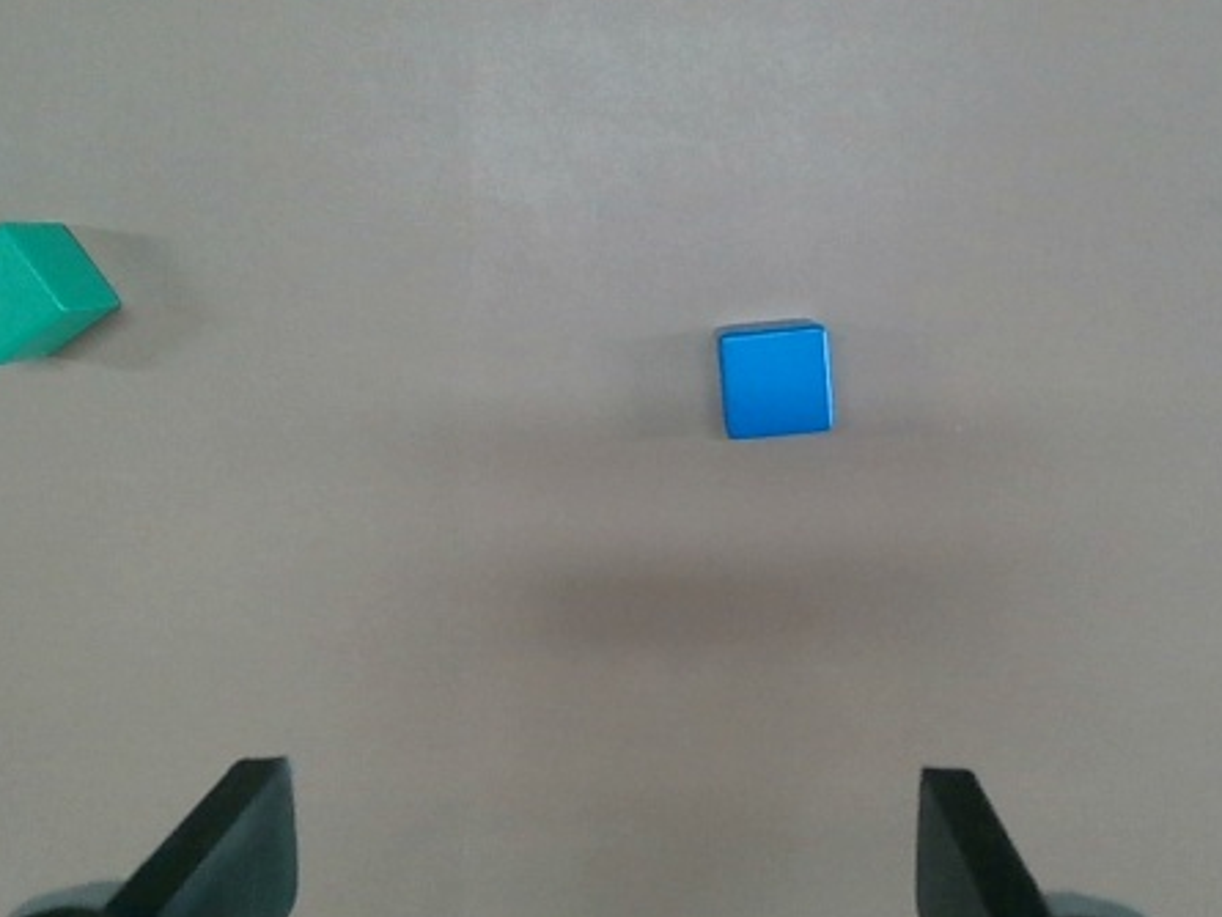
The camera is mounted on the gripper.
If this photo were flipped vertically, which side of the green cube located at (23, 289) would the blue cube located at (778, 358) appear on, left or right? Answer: right
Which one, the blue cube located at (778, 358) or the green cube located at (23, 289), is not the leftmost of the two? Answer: the blue cube
